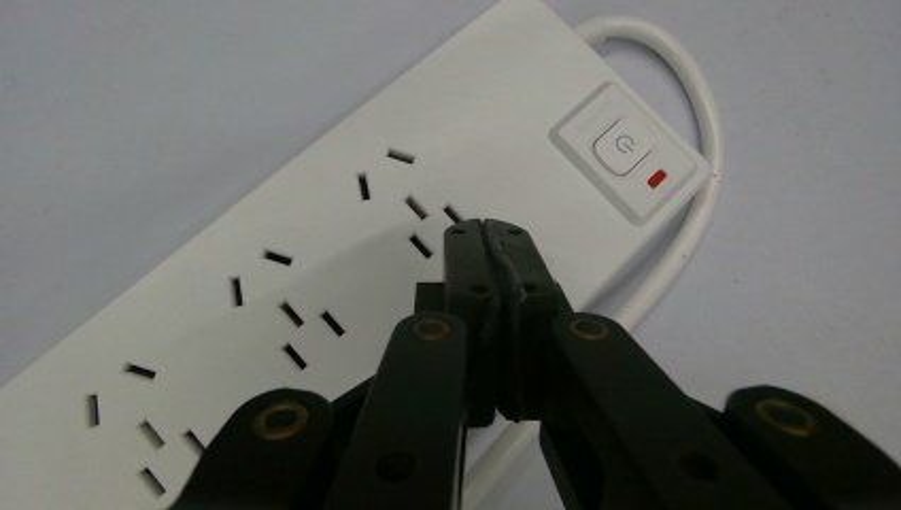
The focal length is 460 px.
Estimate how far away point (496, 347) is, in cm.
8.2
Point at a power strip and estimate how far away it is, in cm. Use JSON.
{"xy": [511, 134], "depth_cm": 13.6}
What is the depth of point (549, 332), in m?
0.08
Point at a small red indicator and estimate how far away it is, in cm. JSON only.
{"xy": [657, 177], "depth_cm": 13.4}
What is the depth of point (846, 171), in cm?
16.8
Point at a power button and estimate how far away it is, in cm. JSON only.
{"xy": [623, 143], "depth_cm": 13.4}
